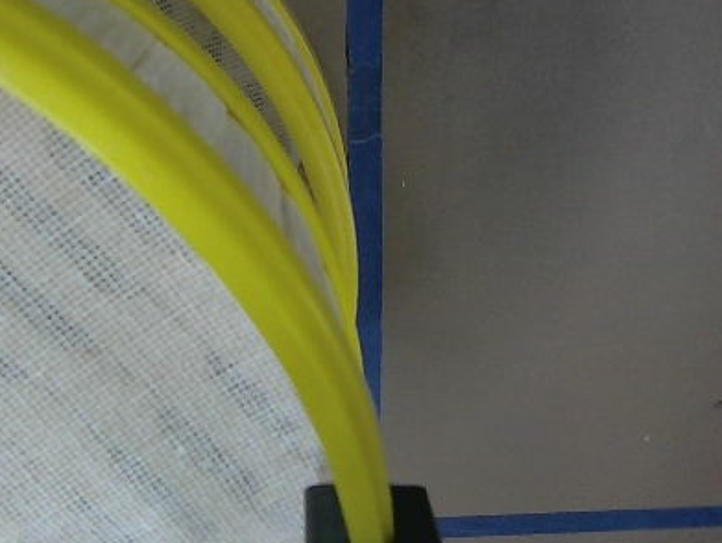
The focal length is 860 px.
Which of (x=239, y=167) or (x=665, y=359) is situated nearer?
(x=239, y=167)

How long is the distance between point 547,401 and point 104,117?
0.234 metres

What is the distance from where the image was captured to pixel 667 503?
0.331 meters

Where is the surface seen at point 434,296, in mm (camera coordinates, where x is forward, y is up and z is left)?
(284, -8, -24)

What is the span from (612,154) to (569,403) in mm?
92

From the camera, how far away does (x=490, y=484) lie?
1.057 feet

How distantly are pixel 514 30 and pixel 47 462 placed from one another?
0.169 meters

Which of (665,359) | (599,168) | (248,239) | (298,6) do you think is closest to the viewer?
(248,239)

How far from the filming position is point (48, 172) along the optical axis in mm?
137

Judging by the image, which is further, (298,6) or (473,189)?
(473,189)

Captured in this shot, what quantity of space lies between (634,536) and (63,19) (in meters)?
0.301

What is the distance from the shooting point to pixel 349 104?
252 mm

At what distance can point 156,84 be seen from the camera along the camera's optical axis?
118 millimetres

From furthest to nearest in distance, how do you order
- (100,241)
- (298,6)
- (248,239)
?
1. (298,6)
2. (100,241)
3. (248,239)

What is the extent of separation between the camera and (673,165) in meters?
0.269

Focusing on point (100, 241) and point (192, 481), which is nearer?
point (100, 241)

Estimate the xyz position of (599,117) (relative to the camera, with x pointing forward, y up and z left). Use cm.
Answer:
(25.9, 4.6, -7.1)

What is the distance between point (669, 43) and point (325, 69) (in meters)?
0.099

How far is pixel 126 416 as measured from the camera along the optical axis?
0.160 m

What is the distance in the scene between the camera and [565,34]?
0.811 ft

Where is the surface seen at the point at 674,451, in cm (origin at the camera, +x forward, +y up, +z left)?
(32.0, -6.4, -11.2)

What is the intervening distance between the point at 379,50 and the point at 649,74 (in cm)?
7.9

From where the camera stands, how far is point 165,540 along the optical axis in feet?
0.563
